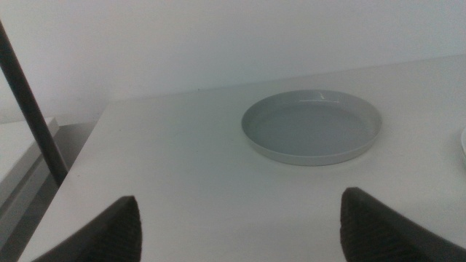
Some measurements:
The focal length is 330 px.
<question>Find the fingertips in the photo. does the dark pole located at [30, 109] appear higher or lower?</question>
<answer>Higher.</answer>
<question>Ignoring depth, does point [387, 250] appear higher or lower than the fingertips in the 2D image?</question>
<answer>Lower.</answer>
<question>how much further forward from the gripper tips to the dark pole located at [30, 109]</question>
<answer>27.5 cm.</answer>
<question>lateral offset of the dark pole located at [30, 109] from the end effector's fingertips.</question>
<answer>Left 24.3 cm.</answer>
